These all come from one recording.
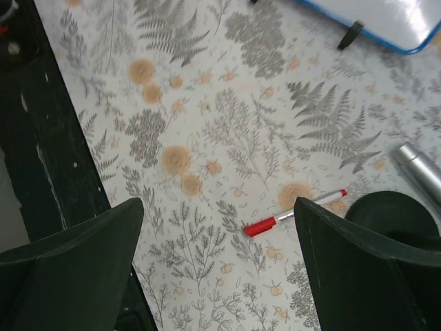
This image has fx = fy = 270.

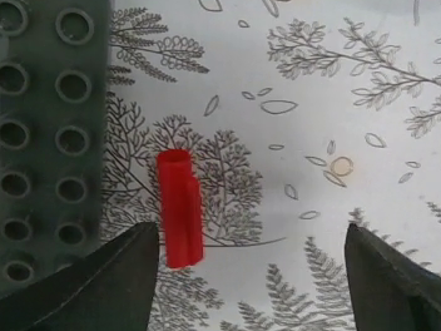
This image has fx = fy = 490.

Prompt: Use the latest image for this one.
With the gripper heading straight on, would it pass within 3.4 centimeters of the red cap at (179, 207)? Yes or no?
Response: yes

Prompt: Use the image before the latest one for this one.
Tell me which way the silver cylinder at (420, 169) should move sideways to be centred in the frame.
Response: left

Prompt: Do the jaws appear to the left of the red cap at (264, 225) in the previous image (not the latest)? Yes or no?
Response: yes

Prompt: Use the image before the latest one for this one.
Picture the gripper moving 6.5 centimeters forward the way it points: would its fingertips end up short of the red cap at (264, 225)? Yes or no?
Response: yes

